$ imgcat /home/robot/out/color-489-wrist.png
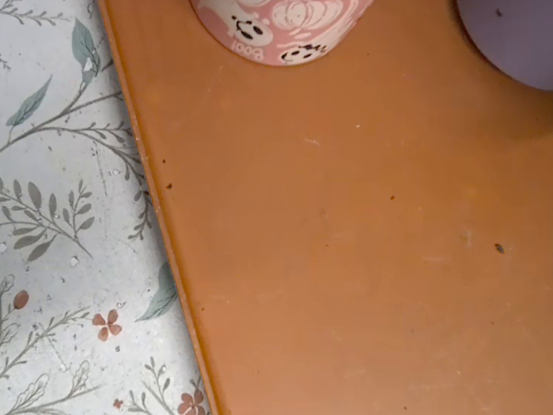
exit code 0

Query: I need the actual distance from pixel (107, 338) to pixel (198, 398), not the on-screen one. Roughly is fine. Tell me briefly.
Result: The straight-line distance between pixel (107, 338) and pixel (198, 398) is 46 mm.
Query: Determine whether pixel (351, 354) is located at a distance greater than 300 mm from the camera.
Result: no
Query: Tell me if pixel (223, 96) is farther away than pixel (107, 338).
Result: yes
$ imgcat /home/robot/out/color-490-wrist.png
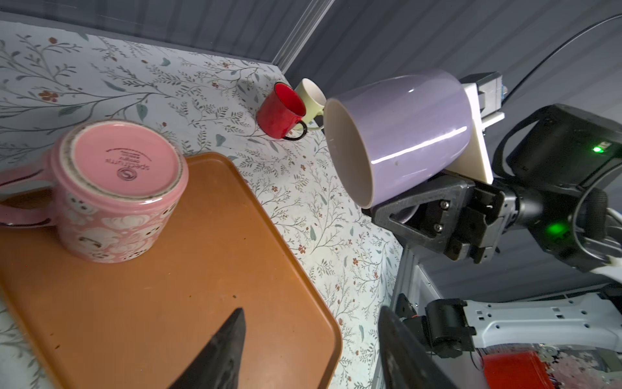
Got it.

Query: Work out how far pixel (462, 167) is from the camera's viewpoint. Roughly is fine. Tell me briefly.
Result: Pixel (462, 167) sits 205 mm from the camera.
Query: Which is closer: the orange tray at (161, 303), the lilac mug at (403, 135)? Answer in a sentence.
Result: Looking at the orange tray at (161, 303) and the lilac mug at (403, 135), what sits nearer the lens is the lilac mug.
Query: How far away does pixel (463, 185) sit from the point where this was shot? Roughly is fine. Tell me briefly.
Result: The camera sees pixel (463, 185) at a depth of 184 mm.
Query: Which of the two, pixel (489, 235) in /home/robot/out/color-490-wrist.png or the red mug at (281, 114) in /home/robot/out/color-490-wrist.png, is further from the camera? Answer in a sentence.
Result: Between pixel (489, 235) in /home/robot/out/color-490-wrist.png and the red mug at (281, 114) in /home/robot/out/color-490-wrist.png, the object deeper in the scene is the red mug at (281, 114) in /home/robot/out/color-490-wrist.png.
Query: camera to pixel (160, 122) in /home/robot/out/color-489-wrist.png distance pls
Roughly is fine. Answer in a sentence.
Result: From where the picture was taken, pixel (160, 122) in /home/robot/out/color-489-wrist.png is about 227 mm away.
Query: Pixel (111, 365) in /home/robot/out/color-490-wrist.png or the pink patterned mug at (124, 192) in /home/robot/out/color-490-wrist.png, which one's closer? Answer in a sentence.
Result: Of the pink patterned mug at (124, 192) in /home/robot/out/color-490-wrist.png and pixel (111, 365) in /home/robot/out/color-490-wrist.png, the shallower in depth is the pink patterned mug at (124, 192) in /home/robot/out/color-490-wrist.png.
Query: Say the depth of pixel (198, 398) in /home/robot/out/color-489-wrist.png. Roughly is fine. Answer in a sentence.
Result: Seen from the camera, pixel (198, 398) in /home/robot/out/color-489-wrist.png lies at a depth of 213 mm.
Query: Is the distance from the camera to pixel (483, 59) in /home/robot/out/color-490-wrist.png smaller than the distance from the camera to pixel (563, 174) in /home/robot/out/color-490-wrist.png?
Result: no
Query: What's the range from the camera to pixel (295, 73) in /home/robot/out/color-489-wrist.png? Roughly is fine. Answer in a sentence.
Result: The z-distance from the camera to pixel (295, 73) in /home/robot/out/color-489-wrist.png is 251 mm.
